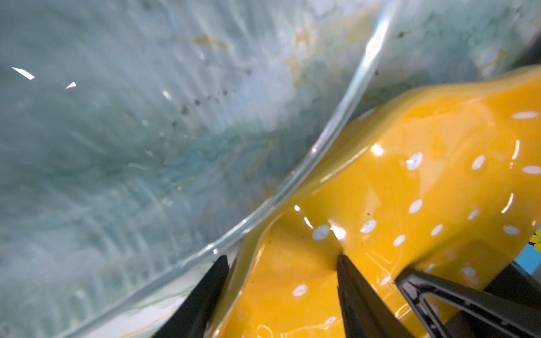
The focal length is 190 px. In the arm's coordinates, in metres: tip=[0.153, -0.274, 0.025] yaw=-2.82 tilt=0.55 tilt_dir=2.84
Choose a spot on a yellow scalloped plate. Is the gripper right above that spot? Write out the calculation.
Yellow scalloped plate: pixel (419, 193)
Spot straight below the gripper: (280, 266)
Offset right in the image: about 0.073 m
Offset up in the image: about 0.024 m
Image right, in the arm's axes = (cos(yaw), sin(yaw)) = (cos(-2.82), sin(-2.82)) = (-0.949, -0.316)
Image up, in the arm's axes = (-sin(yaw), cos(yaw)) = (0.316, -0.949)
Move = offset right * image right + offset up * image up = 0.073 * (-0.949, -0.316) + 0.024 * (0.316, -0.949) = (-0.062, -0.046) m
New position = tip + move = (0.153, -0.274) + (-0.062, -0.046) = (0.091, -0.320) m
Length of the move = sqrt((-0.062)^2 + (-0.046)^2) = 0.077 m
Lined up (within 0.02 m)? 0.077 >= 0.02, so no
